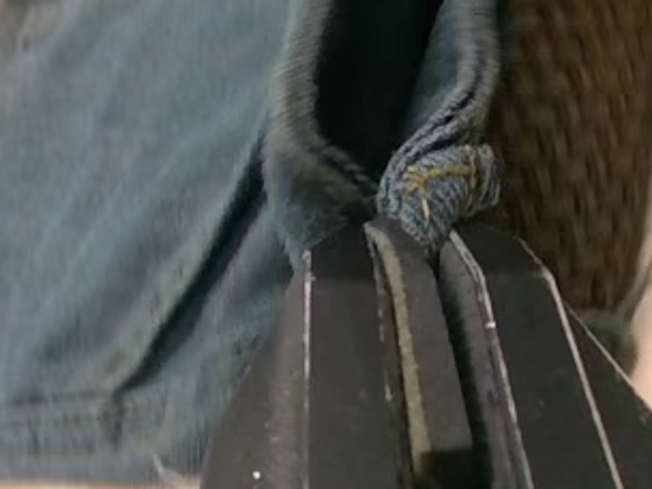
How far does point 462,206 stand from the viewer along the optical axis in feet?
0.29

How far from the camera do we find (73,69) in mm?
274

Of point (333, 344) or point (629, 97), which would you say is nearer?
point (333, 344)

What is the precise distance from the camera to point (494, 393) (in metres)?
0.06

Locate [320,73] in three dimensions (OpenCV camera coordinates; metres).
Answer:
(-0.001, -0.022, 0.109)

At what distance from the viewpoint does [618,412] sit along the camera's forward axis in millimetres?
62

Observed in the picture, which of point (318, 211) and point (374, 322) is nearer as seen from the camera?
point (374, 322)

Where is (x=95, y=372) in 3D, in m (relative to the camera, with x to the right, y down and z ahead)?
(-0.057, 0.031, 0.212)

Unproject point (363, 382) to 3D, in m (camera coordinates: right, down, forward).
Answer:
(0.003, 0.010, 0.063)

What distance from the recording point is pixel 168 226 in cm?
21.3

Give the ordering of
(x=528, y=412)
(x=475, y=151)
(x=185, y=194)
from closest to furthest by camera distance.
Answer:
1. (x=528, y=412)
2. (x=475, y=151)
3. (x=185, y=194)

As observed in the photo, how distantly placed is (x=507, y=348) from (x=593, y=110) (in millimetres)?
60

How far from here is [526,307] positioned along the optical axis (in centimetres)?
6.9

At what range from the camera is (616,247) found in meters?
0.12

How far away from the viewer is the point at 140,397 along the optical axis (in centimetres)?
19.9

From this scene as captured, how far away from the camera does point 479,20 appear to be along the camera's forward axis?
10.7 cm

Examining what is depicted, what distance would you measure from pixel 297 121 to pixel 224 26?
0.14 m

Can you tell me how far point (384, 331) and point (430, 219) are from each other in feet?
0.07

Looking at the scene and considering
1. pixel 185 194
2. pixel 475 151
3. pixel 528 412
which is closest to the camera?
pixel 528 412

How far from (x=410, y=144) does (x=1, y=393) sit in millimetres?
175

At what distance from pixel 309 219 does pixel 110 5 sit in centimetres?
19.7

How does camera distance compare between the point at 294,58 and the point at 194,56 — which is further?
the point at 194,56
